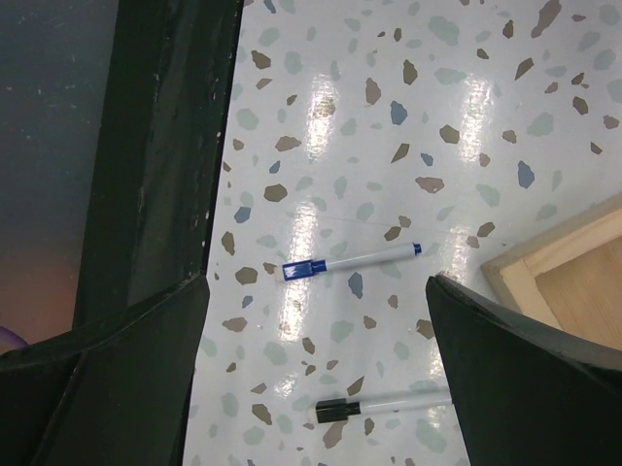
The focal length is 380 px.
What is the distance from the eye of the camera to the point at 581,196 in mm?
267

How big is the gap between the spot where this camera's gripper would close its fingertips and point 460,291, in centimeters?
5.5

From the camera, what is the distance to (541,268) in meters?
0.223

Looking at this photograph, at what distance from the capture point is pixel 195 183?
1.037 ft

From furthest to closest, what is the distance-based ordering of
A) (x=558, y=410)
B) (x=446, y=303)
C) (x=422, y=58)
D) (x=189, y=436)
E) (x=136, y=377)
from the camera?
(x=189, y=436), (x=422, y=58), (x=446, y=303), (x=136, y=377), (x=558, y=410)

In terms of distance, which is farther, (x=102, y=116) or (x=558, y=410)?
(x=102, y=116)

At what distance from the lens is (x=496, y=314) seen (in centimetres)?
10.0

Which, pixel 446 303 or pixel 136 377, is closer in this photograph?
pixel 136 377

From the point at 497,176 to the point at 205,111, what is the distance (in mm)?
235

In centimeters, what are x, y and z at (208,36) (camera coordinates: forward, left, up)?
(31.7, 9.2, 16.9)

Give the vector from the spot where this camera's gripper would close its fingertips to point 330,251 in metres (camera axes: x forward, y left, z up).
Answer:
(0.149, -0.011, 0.008)

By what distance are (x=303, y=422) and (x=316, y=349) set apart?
0.193 ft

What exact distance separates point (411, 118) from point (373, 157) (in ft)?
0.133

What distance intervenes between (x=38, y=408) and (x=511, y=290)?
23.0 centimetres

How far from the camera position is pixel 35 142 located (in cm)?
34.1

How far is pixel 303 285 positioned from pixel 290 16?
21.9 cm

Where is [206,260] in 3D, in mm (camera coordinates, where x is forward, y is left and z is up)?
(316, 93, -18)

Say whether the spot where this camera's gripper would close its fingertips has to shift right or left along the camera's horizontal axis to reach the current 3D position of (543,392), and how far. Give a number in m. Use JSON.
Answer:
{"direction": "right", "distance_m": 0.044}

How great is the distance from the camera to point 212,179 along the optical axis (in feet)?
1.034

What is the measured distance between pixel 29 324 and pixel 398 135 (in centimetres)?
36.1

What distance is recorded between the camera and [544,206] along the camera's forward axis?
271 millimetres

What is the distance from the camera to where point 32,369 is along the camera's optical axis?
61mm

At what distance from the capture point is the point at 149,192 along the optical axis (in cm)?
32.0

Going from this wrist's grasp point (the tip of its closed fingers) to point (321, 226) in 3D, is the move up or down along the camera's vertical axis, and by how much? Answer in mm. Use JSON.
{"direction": "up", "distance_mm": 27}

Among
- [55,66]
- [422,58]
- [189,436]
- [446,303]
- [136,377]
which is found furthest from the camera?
[55,66]

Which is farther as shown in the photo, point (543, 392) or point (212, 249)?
point (212, 249)

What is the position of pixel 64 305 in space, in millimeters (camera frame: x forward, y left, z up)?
(333, 224, -59)
